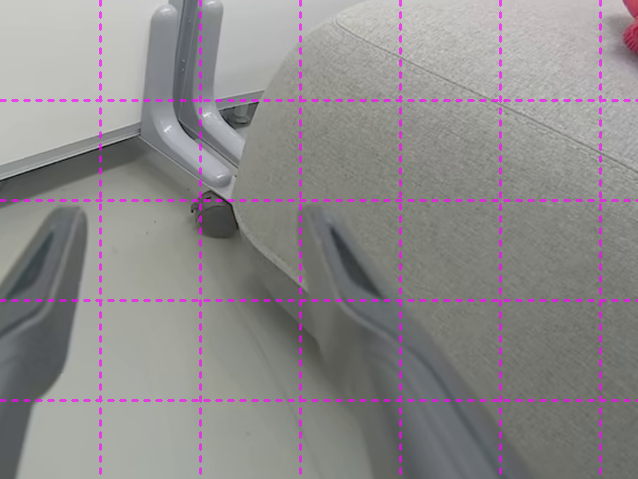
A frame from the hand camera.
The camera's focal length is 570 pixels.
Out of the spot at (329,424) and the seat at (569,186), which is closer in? seat at (569,186)
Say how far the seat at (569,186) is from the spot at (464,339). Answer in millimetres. 129
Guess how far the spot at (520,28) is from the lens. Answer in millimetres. 449
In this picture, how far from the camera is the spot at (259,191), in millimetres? 528
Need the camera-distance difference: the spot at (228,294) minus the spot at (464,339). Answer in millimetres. 223
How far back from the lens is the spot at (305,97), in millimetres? 466
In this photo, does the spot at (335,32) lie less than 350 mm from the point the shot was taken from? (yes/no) No.
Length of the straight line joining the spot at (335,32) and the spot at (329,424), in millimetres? 363
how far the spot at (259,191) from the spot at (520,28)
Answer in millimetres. 252
